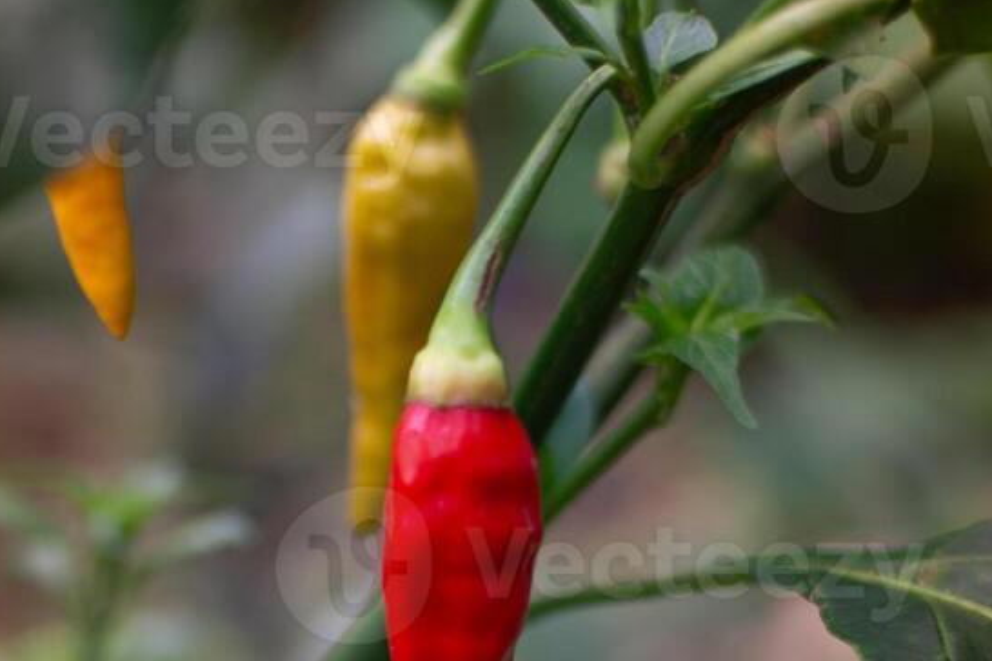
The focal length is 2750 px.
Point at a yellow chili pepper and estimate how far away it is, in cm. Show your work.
Location: (398, 266)
Opposite edges: (358, 527), (424, 102)
Span in pixels = √((424 − 358)² + (527 − 102)²) = 430 px
Real span ≈ 3.4 cm
Depth = focal length × real span ÷ span in pixels = 2750 × 3.4 ÷ 430 = 21.7 cm
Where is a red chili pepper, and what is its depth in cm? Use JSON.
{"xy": [460, 562], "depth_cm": 19.1}
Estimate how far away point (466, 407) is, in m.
0.189
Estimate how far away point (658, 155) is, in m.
0.179
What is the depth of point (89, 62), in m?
0.139
